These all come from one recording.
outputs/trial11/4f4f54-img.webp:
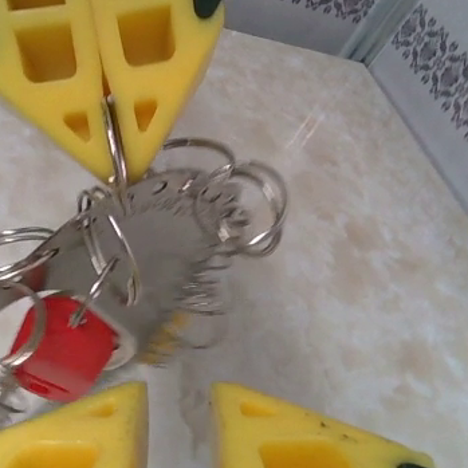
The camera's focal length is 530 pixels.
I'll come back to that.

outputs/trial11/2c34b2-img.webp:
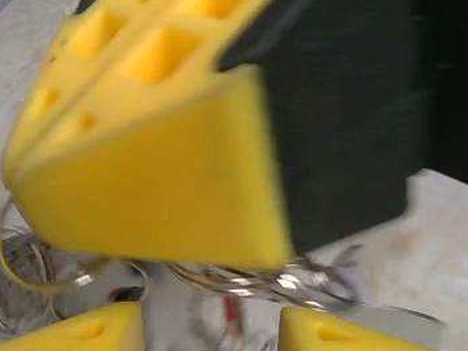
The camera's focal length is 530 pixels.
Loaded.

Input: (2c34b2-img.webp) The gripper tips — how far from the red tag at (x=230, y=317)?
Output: Approx. 292 mm.
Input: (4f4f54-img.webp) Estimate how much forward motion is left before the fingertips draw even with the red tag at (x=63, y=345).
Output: Approx. 34 mm.
